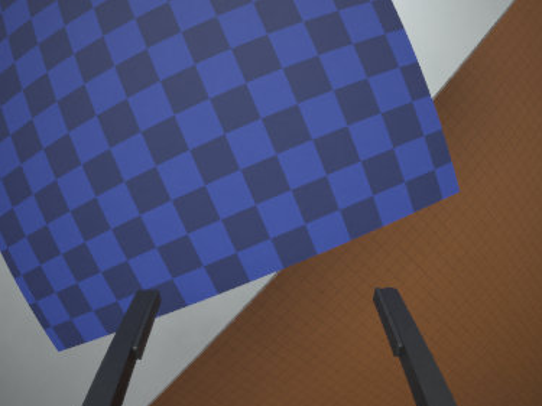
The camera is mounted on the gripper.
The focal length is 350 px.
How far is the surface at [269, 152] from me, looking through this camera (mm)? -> 175 mm
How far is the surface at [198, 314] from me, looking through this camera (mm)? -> 191 mm
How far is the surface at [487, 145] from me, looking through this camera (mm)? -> 867 mm
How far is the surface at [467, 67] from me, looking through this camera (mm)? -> 823 mm
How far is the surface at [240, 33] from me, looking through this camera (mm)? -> 163 mm
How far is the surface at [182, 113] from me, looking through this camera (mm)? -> 169 mm
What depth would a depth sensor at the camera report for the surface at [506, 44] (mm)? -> 810 mm
